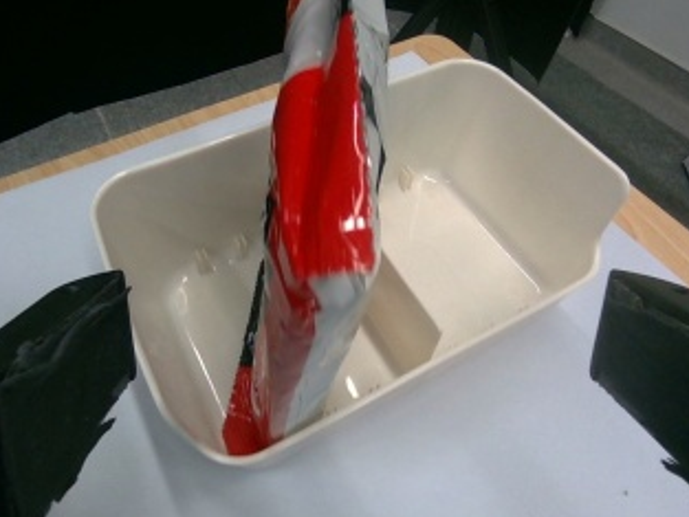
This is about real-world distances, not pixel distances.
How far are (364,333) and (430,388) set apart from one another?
4.8cm

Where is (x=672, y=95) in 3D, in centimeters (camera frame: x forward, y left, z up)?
(148.8, -99.0, 49.3)

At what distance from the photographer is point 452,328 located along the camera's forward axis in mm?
288

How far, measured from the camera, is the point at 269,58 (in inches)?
53.93

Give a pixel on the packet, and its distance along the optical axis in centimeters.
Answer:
[322,216], 7.3 centimeters

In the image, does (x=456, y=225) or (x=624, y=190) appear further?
(x=456, y=225)

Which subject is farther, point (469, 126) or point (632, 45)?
point (632, 45)

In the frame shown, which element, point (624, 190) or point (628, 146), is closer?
point (624, 190)

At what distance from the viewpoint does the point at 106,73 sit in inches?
45.56

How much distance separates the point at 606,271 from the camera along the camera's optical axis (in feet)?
1.036

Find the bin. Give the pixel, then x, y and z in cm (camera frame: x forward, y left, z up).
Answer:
[536,150], at (27.5, -10.8, 6.1)

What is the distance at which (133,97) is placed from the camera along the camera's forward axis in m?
1.226

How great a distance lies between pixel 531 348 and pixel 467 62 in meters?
0.172

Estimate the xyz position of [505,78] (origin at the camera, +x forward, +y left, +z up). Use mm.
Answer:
(279, -92, 104)

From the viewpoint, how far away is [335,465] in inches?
9.50

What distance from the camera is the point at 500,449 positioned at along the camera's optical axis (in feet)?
0.819

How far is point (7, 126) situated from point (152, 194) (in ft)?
3.863

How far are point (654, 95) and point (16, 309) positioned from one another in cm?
173.9

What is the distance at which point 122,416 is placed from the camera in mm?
248
